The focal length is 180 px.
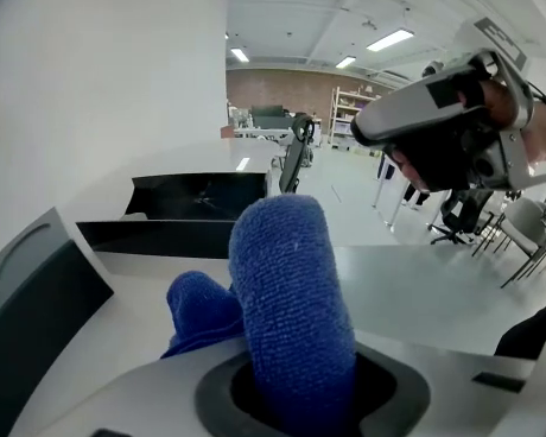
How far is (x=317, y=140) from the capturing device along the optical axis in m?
5.291

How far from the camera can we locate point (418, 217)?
88.97 inches

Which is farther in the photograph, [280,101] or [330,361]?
[280,101]

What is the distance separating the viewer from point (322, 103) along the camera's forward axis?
492.1 centimetres

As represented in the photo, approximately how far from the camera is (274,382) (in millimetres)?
54

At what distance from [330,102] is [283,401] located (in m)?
6.261

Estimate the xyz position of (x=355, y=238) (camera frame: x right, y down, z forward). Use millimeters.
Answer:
(941, 213, 1901)

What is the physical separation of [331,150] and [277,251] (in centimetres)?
593.0

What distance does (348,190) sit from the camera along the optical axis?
295.0 cm

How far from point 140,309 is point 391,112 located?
0.245 metres

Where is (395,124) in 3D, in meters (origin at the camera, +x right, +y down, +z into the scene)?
(0.083, -0.069, 0.102)

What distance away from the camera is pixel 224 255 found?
170mm

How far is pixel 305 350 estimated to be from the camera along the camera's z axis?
2.12 inches

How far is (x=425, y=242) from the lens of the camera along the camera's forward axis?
177.7 centimetres

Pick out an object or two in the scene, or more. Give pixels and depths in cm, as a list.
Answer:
- cloth [289, 296]: 6.0 cm

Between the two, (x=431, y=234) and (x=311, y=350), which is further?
(x=431, y=234)

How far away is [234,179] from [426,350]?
0.266m

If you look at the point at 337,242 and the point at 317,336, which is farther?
the point at 337,242
